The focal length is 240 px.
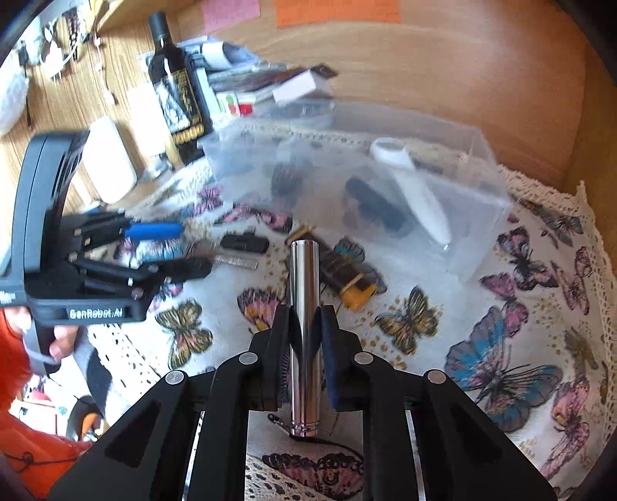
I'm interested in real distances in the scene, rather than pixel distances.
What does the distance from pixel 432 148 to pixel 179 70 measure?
36.9 centimetres

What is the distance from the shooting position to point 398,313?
14.3cm

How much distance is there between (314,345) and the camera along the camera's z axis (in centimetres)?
10.5

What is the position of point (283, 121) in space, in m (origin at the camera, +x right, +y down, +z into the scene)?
(-0.028, -0.192, 0.302)

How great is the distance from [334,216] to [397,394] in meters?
0.15

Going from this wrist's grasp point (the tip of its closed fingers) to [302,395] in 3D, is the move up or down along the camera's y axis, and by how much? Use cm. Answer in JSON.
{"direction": "down", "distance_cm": 3.0}

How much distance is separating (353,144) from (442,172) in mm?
127

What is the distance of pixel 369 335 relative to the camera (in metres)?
0.14

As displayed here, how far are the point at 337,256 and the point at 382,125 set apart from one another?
20.0cm

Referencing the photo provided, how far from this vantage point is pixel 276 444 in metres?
0.10

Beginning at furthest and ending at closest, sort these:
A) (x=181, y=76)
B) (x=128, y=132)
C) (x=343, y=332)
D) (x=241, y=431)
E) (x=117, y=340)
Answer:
(x=128, y=132), (x=181, y=76), (x=117, y=340), (x=343, y=332), (x=241, y=431)

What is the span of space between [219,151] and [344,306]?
166mm

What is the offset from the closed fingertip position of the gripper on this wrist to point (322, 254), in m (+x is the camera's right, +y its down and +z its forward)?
(0.013, -0.037, 0.040)

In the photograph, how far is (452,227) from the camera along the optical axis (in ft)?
0.43

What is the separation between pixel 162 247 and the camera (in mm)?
211

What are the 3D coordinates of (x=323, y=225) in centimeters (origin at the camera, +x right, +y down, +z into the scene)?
(1.7, -2.5, 20.0)

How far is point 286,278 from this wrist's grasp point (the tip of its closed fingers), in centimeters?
4.9

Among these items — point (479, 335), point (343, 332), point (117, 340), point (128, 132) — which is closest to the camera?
point (343, 332)

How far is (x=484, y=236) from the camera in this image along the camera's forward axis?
11.9cm

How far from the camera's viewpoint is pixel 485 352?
0.368ft

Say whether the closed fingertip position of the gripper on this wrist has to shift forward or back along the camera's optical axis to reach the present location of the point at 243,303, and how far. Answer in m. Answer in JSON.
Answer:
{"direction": "forward", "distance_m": 0.033}

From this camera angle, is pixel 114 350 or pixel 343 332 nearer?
pixel 343 332

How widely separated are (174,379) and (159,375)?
97 millimetres

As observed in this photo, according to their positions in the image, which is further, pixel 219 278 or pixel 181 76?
pixel 181 76

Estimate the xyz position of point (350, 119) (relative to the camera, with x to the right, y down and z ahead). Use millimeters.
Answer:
(61, -174, 265)

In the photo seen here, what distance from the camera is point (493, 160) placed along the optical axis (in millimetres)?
128

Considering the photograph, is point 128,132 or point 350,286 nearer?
point 350,286
